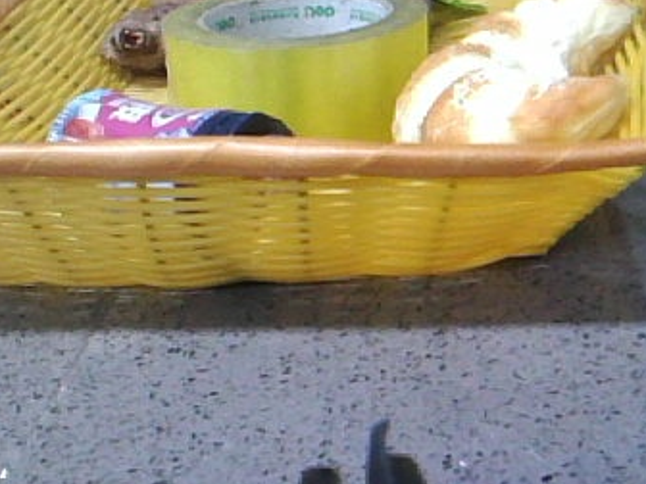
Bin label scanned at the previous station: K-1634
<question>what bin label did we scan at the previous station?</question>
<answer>K-1634</answer>
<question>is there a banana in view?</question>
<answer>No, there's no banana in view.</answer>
<question>Of the small can near x=149, y=121 and the surface at x=10, y=146, which is a longer way from the camera?</question>
<answer>the small can near x=149, y=121</answer>
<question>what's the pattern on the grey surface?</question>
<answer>small dark speckles</answer>
<question>Let me know the depth of the bread roll near x=514, y=70. (Unit: inches) Round it.</question>
<answer>12 in</answer>
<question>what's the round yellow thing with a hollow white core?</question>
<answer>a roll of tape</answer>
<question>From this vantage point, how far off is the surface at x=350, y=77? (Unit: inches) Round it.</question>
<answer>14 in</answer>
